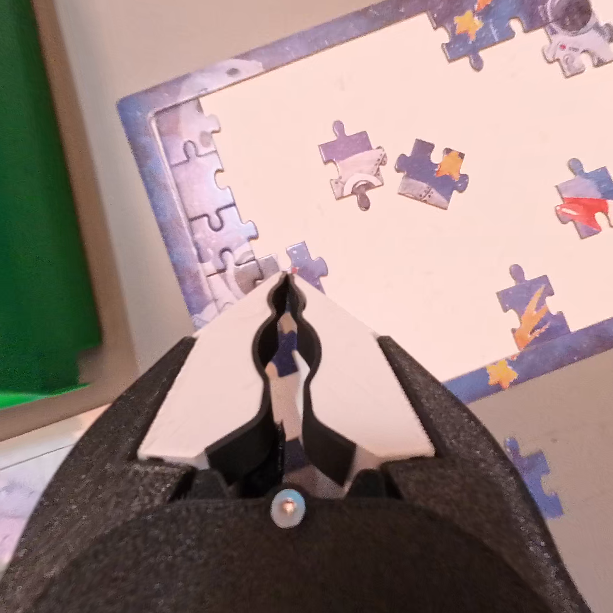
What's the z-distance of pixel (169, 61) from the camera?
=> 16.8 cm
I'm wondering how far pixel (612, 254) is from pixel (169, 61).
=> 25.7 cm
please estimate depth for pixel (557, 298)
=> 16.6 cm
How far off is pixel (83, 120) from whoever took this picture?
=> 16.4 cm
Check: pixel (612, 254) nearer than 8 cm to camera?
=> No
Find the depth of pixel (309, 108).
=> 16.9 cm
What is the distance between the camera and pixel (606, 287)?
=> 16.7 cm
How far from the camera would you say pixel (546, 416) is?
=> 16.2 cm
